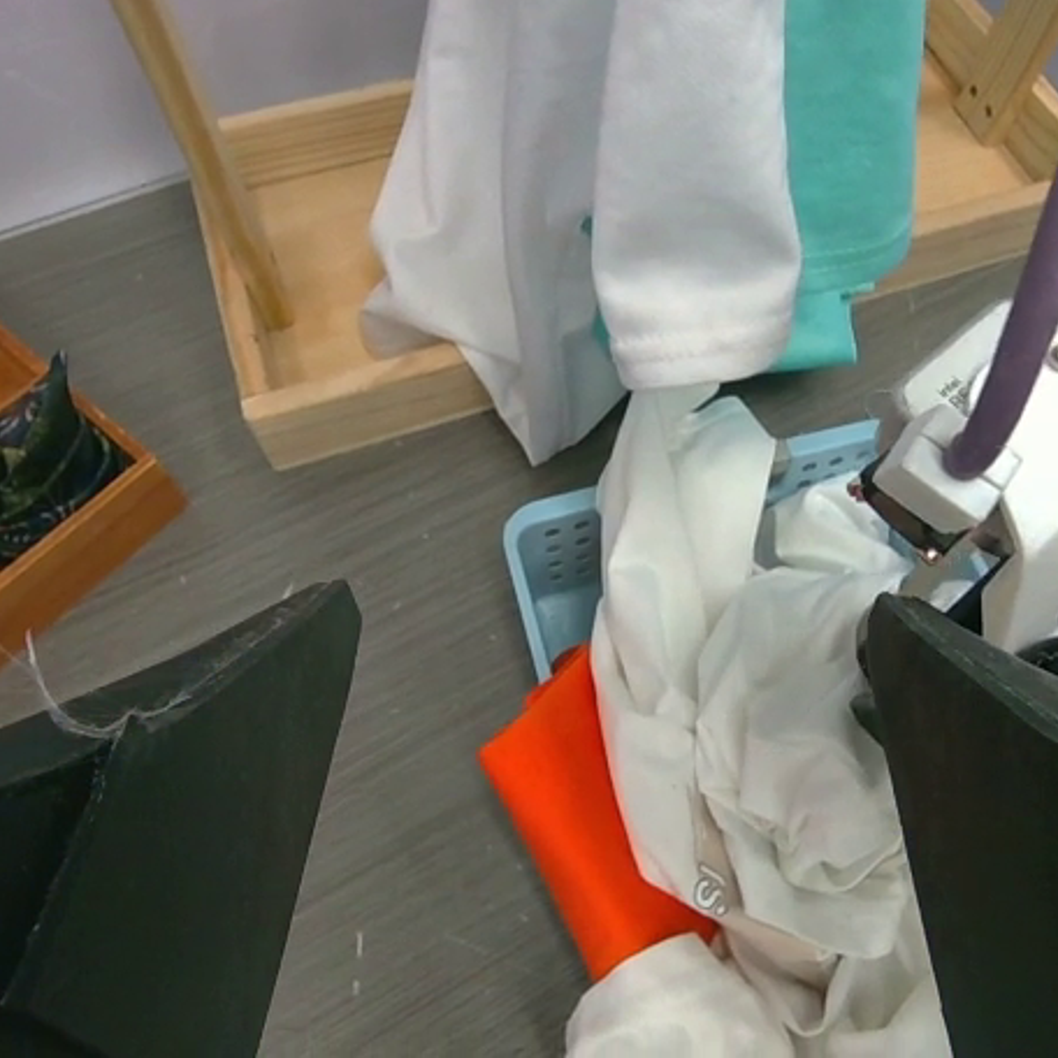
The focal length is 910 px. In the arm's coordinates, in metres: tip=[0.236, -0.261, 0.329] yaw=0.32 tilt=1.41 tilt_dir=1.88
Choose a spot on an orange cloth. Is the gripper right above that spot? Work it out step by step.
Orange cloth: pixel (544, 762)
Spot straight below the gripper: (588, 839)
Offset right in the picture ≈ -0.018 m
Offset up in the picture ≈ 0.026 m
Picture right, in the arm's axes = (cos(yaw), sin(yaw)) = (cos(0.32), sin(0.32)) = (0.949, 0.315)
Picture up, in the arm's axes = (-sin(yaw), cos(yaw)) = (-0.315, 0.949)
Move = offset right × picture right + offset up × picture up = -0.018 × (0.949, 0.315) + 0.026 × (-0.315, 0.949) = (-0.025, 0.019) m
New position = tip + move = (0.236, -0.261) + (-0.025, 0.019) = (0.211, -0.242) m
Distance to move = √((-0.025)² + 0.019²) = 0.031 m
Lined up (within 0.02 m)? 0.031 ≥ 0.02, so no
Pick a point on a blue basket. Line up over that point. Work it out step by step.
Blue basket: pixel (555, 530)
Spot straight below the gripper: (588, 839)
Offset right in the picture ≈ -0.018 m
Offset up in the picture ≈ 0.145 m
Picture right, in the arm's axes = (cos(yaw), sin(yaw)) = (cos(0.32), sin(0.32)) = (0.949, 0.315)
Picture up, in the arm's axes = (-sin(yaw), cos(yaw)) = (-0.315, 0.949)
Move = offset right × picture right + offset up × picture up = -0.018 × (0.949, 0.315) + 0.145 × (-0.315, 0.949) = (-0.063, 0.132) m
New position = tip + move = (0.236, -0.261) + (-0.063, 0.132) = (0.173, -0.129) m
Distance to move = √((-0.063)² + 0.132²) = 0.146 m
Lined up already (within 0.02 m)? 0.146 ≥ 0.02, so no
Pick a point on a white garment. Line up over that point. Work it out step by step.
White garment: pixel (513, 142)
Spot straight below the gripper: (588, 839)
Offset right in the picture ≈ -0.034 m
Offset up in the picture ≈ 0.208 m
Picture right, in the arm's axes = (cos(yaw), sin(yaw)) = (cos(0.32), sin(0.32)) = (0.949, 0.315)
Picture up, in the arm's axes = (-sin(yaw), cos(yaw)) = (-0.315, 0.949)
Move = offset right × picture right + offset up × picture up = -0.034 × (0.949, 0.315) + 0.208 × (-0.315, 0.949) = (-0.098, 0.187) m
New position = tip + move = (0.236, -0.261) + (-0.098, 0.187) = (0.138, -0.074) m
Distance to move = √((-0.098)² + 0.187²) = 0.211 m
Lined up already (within 0.02 m)? 0.211 ≥ 0.02, so no
